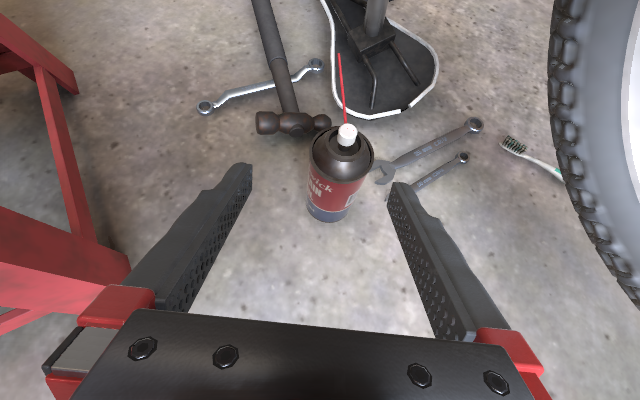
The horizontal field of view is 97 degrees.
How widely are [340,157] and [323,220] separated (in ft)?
0.368

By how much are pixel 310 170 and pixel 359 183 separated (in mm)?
44

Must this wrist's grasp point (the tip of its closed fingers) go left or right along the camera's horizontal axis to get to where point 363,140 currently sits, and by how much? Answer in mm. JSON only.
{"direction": "right", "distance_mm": 33}

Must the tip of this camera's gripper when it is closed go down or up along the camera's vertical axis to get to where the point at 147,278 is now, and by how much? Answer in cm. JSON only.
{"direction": "down", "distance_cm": 3.0}

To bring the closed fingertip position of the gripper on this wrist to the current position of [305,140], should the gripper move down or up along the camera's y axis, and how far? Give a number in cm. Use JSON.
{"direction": "up", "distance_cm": 6.7}

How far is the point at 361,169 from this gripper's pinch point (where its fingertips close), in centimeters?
7.0

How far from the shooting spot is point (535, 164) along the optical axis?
0.378m

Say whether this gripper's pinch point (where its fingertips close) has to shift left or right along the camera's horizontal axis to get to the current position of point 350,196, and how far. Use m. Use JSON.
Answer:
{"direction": "right", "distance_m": 0.027}

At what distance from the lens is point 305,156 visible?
1.157 feet

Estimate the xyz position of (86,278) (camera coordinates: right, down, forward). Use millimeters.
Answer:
(-183, 62, 223)

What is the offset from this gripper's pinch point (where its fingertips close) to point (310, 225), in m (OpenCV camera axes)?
(-0.012, 0.037, 0.149)

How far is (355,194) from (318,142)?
0.211 feet

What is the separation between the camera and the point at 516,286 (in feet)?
1.016

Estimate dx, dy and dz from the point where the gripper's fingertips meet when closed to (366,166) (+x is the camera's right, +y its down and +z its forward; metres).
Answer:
(0.037, -0.019, 0.065)

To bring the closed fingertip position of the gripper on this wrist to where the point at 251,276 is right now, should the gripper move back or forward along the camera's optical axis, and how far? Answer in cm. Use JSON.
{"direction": "forward", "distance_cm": 12.2}

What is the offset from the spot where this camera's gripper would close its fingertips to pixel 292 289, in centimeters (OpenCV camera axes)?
(-2.9, 9.9, 12.1)

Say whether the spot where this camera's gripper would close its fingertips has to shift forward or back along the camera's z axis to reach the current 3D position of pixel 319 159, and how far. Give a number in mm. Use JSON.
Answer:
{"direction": "forward", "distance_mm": 59}

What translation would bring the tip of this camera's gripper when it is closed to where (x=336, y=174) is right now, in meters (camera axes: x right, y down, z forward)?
(0.012, -0.012, 0.057)

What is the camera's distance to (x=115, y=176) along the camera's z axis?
12.64 inches

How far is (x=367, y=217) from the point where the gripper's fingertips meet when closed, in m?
0.170
